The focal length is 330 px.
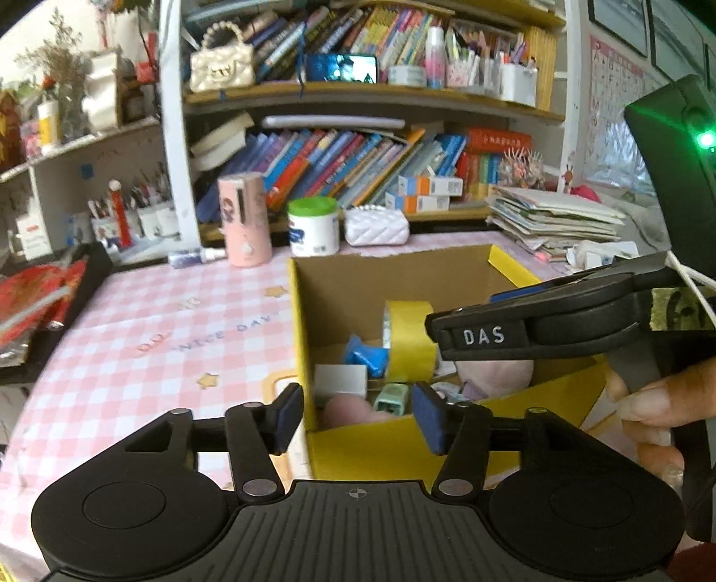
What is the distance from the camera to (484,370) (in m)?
0.284

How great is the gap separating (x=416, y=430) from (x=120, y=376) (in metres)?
0.384

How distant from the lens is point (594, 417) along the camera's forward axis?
11.73 inches

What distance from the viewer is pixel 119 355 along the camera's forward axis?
15.03 inches

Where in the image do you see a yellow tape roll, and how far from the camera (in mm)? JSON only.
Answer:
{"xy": [410, 340], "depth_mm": 299}

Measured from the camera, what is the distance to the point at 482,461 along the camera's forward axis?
68mm

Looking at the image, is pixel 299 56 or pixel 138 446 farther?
pixel 299 56

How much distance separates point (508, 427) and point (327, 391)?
0.244 metres

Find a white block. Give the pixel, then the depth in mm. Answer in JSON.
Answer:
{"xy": [340, 381], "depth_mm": 325}

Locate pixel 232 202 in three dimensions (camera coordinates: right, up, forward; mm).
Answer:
(-222, 187, 535)

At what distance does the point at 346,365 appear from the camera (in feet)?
1.199

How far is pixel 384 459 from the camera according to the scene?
0.607 ft

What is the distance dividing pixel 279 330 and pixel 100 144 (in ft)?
2.808

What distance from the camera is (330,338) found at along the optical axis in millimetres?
399

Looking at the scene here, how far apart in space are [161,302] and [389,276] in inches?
15.52

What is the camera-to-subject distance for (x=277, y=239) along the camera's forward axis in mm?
723

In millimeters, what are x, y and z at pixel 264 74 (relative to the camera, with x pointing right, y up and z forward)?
(-195, 476, 541)

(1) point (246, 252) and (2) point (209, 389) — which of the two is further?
(1) point (246, 252)
